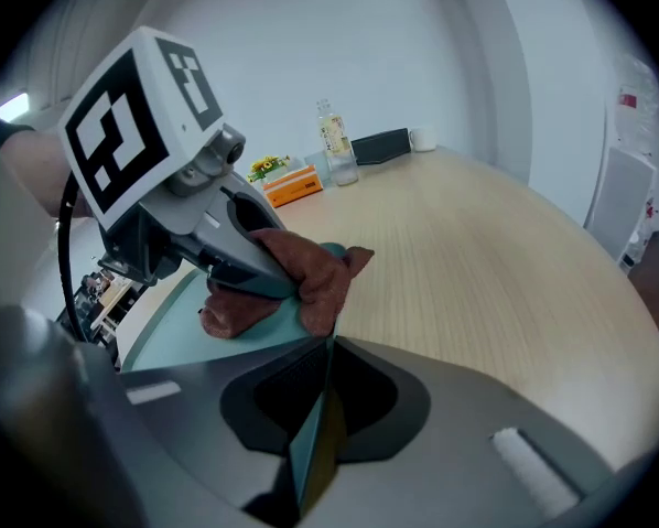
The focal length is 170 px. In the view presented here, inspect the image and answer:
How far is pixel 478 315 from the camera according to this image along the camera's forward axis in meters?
0.09

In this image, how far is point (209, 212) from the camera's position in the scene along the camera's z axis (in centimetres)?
8.8

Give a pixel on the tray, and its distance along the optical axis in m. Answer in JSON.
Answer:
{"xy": [186, 313], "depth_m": 0.199}

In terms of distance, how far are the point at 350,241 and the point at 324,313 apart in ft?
0.35

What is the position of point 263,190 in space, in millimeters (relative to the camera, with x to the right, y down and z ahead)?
(-187, -208, 428)

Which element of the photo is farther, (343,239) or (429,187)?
(429,187)

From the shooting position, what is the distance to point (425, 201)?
224 mm

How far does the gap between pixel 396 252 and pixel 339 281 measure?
0.232ft

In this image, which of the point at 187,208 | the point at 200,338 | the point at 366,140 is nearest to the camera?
the point at 187,208

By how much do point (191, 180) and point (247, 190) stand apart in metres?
0.07

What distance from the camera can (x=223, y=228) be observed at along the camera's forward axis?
0.09 metres

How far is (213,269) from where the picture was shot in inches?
3.92

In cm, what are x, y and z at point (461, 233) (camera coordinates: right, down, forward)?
(14.3, -3.3, 15.0)

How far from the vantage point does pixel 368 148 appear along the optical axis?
514 millimetres

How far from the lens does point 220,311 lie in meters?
0.12

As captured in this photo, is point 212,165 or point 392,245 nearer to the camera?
point 212,165

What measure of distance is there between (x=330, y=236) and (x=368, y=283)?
11.0 centimetres

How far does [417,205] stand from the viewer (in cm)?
22.3
